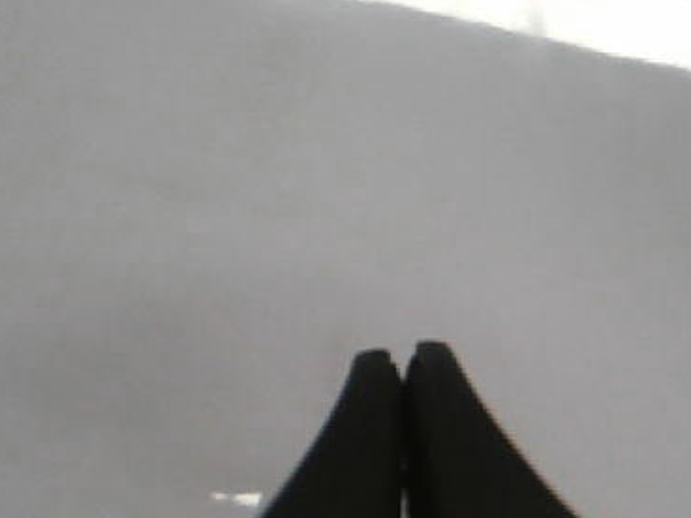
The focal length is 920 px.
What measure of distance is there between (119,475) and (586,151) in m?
0.119

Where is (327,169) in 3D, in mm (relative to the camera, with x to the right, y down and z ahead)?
(-4, -19, 199)

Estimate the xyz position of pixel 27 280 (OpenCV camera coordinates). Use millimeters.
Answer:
(-65, 4, 196)

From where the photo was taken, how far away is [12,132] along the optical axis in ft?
0.653

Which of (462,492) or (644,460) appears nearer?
(462,492)

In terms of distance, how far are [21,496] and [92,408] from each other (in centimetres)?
2.0

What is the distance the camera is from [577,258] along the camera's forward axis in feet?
0.653

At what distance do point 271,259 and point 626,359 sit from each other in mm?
79

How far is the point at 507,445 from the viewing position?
91 mm

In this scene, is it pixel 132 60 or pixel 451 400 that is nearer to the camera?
pixel 451 400

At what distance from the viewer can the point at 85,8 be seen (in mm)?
204

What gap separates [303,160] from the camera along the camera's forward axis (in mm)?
199

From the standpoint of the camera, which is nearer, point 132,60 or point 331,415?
point 331,415

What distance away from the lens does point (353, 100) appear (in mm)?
201

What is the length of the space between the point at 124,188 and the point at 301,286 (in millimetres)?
43

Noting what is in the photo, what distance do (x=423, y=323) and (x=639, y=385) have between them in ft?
0.156

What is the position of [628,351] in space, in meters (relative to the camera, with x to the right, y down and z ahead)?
(0.060, 0.020, 0.197)

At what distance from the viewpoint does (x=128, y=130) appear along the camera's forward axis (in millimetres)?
200

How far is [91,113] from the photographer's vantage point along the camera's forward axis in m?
0.200

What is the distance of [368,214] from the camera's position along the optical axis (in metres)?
0.198
